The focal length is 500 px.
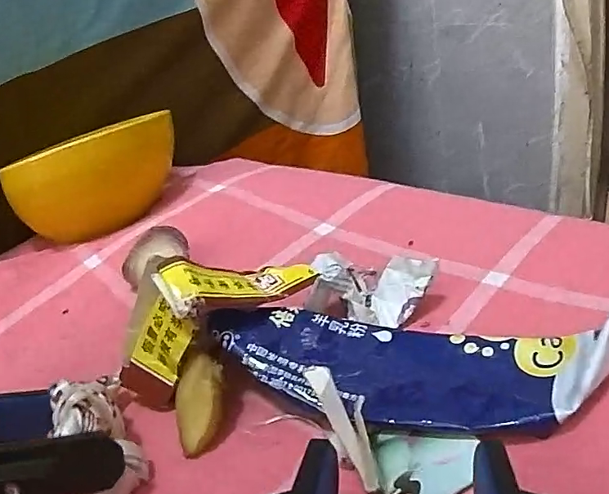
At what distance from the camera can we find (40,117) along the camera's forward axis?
0.36 m

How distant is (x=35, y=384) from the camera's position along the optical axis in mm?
210

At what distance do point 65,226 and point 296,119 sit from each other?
29.1 centimetres

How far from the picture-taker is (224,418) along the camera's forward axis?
17.0 centimetres

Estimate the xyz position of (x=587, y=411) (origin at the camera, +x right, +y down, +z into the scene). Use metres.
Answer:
(0.084, 0.048, 0.127)

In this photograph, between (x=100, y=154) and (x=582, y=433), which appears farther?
(x=100, y=154)

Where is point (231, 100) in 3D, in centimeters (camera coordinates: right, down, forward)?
(-7.5, -14.6, 48.4)

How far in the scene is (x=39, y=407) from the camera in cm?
16.7

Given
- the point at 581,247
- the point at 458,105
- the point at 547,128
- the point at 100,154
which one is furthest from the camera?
the point at 458,105

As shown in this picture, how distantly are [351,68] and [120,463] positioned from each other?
49.2 centimetres

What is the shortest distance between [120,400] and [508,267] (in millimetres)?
178

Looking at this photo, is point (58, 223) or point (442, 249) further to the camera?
point (58, 223)

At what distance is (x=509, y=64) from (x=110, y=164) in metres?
0.49

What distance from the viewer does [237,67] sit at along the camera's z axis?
473mm

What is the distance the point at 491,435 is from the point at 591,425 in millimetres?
31

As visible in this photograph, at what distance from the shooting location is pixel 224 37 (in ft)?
1.48

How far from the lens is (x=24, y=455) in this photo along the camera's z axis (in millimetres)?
115

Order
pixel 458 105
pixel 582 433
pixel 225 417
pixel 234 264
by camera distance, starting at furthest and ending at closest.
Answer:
pixel 458 105
pixel 234 264
pixel 225 417
pixel 582 433

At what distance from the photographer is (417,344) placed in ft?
0.55

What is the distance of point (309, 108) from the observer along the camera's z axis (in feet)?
1.76

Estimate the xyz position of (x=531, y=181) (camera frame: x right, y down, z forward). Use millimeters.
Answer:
(301, -97, 627)

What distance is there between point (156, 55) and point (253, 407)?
35.4cm

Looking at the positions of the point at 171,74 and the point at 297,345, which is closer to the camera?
the point at 297,345
